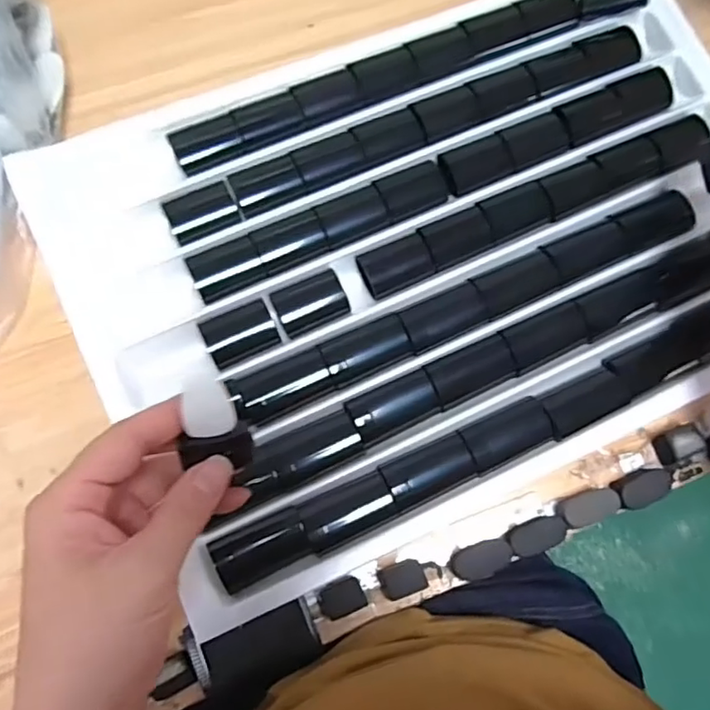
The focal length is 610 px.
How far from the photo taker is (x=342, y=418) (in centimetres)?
38.8

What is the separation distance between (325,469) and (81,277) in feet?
0.642

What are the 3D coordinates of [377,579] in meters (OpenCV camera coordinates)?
(0.014, 0.144, 0.375)

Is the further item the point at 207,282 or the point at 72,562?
the point at 207,282

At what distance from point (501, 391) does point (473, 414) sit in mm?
28

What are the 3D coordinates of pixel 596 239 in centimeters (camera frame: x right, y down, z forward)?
(17.0, -7.9, 43.2)

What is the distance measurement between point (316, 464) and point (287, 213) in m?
0.172

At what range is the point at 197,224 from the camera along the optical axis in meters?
0.421

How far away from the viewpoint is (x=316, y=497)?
37.2 centimetres

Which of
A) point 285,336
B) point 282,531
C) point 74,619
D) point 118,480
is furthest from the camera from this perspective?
point 285,336

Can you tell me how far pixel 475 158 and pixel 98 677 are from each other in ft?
1.276

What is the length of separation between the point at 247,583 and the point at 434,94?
36.3cm

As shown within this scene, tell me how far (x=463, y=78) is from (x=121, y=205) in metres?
0.261

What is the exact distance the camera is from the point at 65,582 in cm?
22.4

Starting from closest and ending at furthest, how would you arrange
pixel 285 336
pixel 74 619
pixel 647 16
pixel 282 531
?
pixel 74 619 < pixel 282 531 < pixel 285 336 < pixel 647 16

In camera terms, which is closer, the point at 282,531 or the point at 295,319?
the point at 282,531

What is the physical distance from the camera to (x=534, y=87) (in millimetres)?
467

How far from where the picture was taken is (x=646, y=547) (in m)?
1.065

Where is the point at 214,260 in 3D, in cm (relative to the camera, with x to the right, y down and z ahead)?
(-9.3, -6.1, 41.3)

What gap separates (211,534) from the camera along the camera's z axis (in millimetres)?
357

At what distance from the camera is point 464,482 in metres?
0.384

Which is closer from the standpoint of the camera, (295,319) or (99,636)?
(99,636)

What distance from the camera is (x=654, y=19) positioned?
19.49 inches
